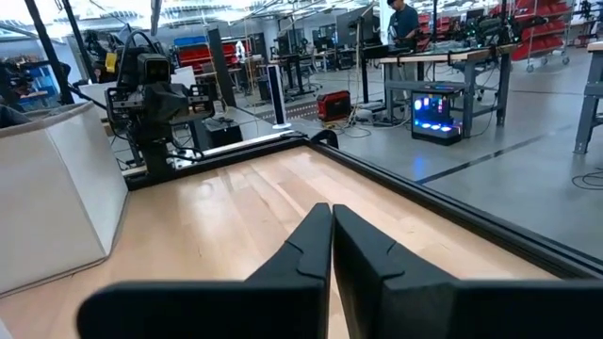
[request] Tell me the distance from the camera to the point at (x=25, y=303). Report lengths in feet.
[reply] roughly 1.2 feet
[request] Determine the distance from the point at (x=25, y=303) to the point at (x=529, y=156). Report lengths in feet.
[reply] roughly 9.9 feet
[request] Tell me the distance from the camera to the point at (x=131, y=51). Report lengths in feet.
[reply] roughly 1.8 feet
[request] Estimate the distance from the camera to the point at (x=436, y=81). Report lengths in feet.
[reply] roughly 10.4 feet
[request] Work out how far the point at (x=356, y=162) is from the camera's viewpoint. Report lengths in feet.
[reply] roughly 2.0 feet
